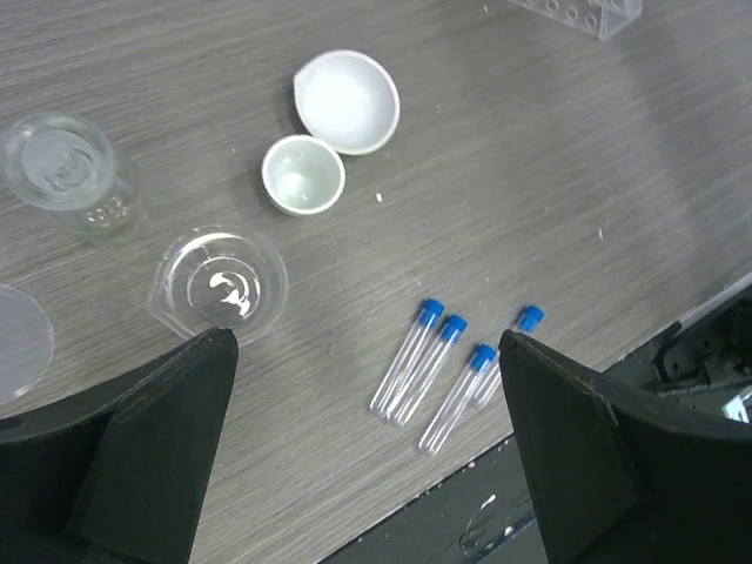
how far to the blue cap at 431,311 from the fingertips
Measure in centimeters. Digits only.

15.8

